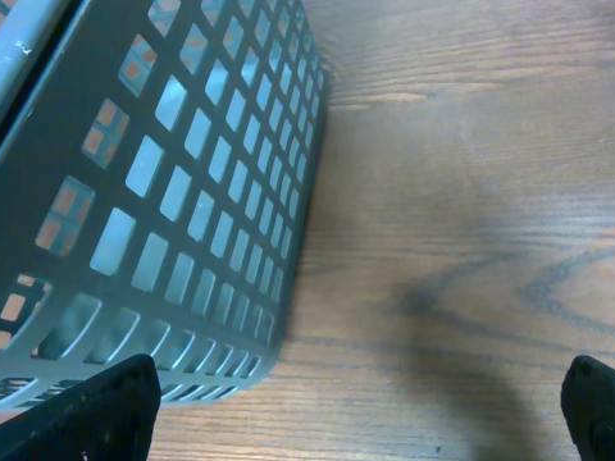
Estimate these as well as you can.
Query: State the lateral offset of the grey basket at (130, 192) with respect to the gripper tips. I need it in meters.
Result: left: 0.090 m
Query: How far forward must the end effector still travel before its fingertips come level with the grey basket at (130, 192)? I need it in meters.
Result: 0.084 m
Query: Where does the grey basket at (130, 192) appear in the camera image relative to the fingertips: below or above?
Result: above
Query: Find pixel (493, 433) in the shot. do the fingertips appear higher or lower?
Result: higher
